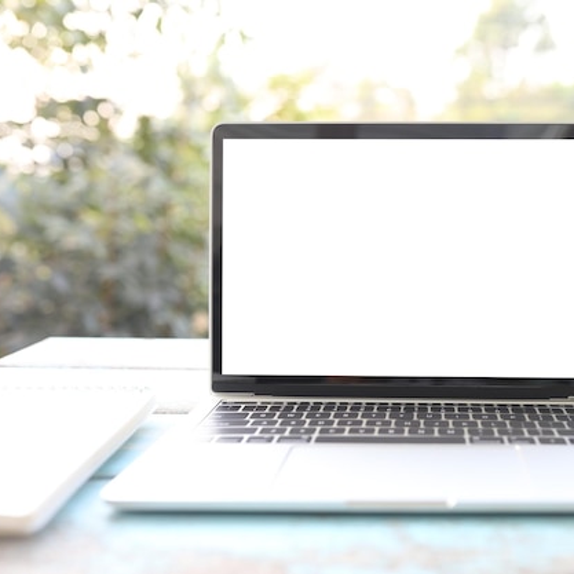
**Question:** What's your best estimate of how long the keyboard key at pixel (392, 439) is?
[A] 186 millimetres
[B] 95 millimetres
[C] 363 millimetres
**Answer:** B

